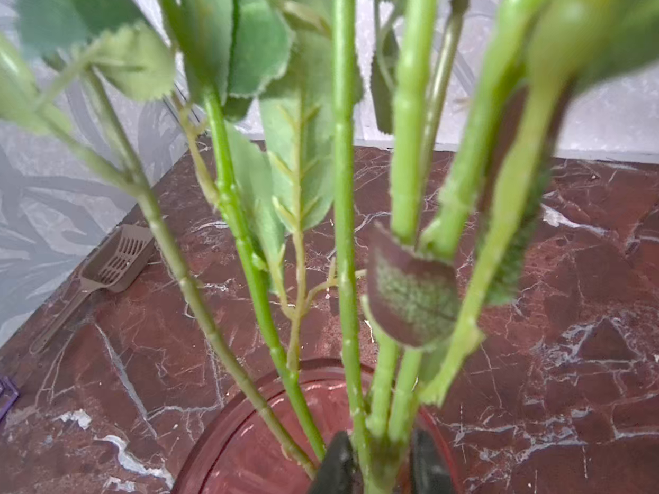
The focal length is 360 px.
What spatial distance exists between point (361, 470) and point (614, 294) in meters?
0.346

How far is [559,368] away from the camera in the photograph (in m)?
0.295

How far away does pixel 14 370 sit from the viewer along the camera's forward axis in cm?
52.9

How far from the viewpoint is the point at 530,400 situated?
0.290 m

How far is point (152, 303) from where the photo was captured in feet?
1.706

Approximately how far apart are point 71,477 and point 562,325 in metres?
0.510

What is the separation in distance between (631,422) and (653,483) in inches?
1.54

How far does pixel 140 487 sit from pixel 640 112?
66.6 cm

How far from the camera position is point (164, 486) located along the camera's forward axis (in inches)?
14.25

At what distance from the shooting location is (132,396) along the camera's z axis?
0.438 meters

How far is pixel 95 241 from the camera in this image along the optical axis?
0.711m

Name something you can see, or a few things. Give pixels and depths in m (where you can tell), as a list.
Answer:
- vase (222, 434): 0.138 m
- flowers (343, 199)

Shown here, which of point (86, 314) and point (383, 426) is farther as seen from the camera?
point (86, 314)

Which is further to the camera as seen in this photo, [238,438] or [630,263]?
[630,263]

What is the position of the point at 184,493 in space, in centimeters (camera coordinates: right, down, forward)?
(-4.8, 7.8, 12.9)

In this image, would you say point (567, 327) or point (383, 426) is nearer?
point (383, 426)

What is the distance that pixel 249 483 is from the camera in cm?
14.1

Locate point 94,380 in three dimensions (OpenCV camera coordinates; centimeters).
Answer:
(-27.6, 14.9, 47.2)
